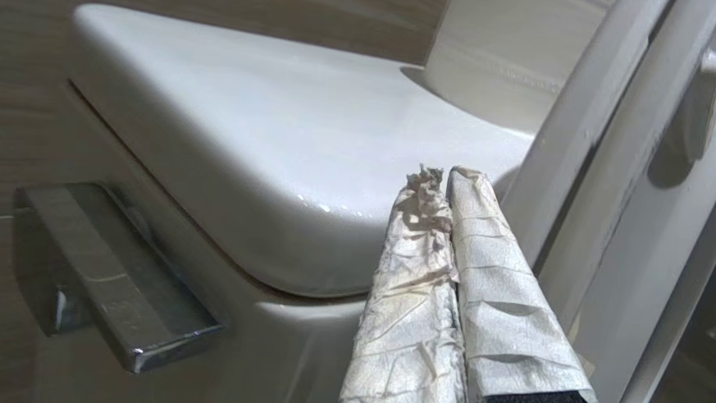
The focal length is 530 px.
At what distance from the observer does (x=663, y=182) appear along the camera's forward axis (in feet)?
0.561

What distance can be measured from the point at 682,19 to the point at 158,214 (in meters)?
0.171

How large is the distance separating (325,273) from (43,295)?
0.100 meters

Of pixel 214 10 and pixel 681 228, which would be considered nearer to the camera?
pixel 681 228

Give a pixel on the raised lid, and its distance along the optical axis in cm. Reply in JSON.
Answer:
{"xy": [685, 164], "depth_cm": 17.1}

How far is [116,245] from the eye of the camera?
17.5 centimetres

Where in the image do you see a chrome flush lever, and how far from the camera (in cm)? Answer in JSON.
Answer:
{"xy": [112, 277], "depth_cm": 16.1}

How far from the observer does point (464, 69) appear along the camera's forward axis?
30.1 centimetres

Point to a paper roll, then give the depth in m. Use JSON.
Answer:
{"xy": [530, 6], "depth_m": 0.278}

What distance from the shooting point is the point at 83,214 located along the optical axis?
7.21 inches

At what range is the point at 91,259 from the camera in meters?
0.166

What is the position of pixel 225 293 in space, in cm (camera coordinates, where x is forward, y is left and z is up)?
(16.2, 3.9, -2.8)

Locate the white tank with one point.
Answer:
[259, 147]

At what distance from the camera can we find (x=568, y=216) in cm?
14.5

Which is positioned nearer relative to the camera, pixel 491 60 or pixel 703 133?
pixel 703 133

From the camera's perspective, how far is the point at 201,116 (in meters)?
0.174

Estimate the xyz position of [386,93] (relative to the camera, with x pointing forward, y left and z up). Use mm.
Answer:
(280, -15, 55)

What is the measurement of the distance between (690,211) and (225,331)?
15.8cm

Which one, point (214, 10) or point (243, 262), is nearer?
point (243, 262)

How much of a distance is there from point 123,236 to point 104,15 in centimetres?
10.6

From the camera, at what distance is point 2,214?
1.186 feet
